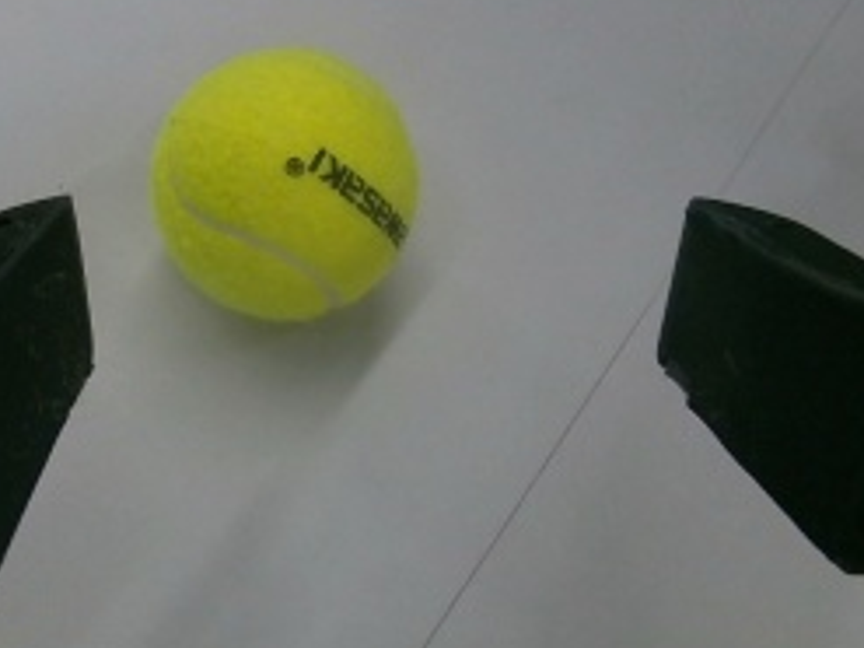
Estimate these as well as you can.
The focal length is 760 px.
**Let me know whether the ball exceeds 84 mm in width. Answer yes or no.**
No

**Can you tell how far the ball is from the camera, in mm? Tell me briefly.**
162 mm or so.

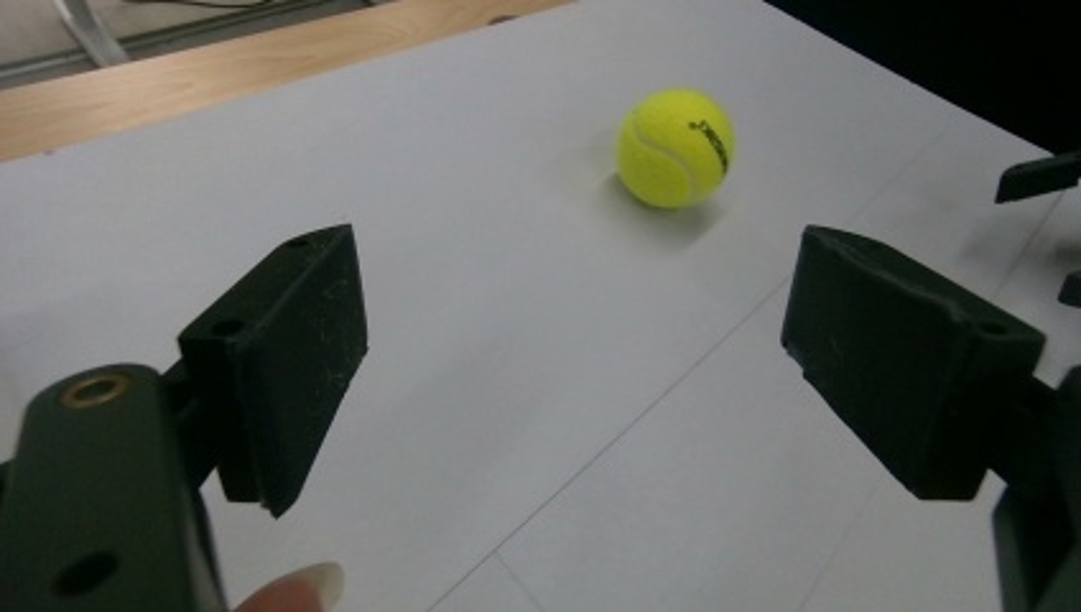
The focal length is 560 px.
**Can you tell how far the ball is from the camera, in mm? Tell me briefly.**
290 mm or so.

